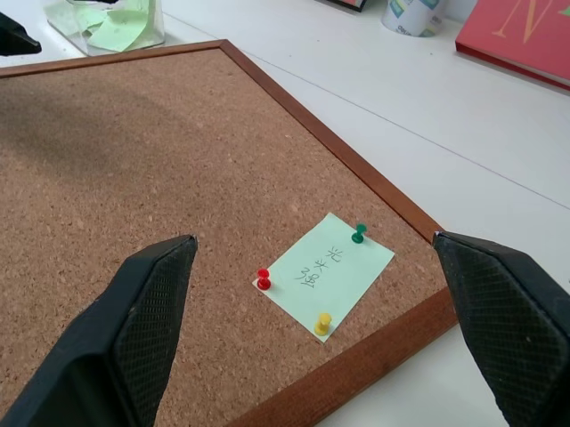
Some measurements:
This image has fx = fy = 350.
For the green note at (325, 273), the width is 5.1 centimetres.
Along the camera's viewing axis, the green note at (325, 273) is 20.8 centimetres out.
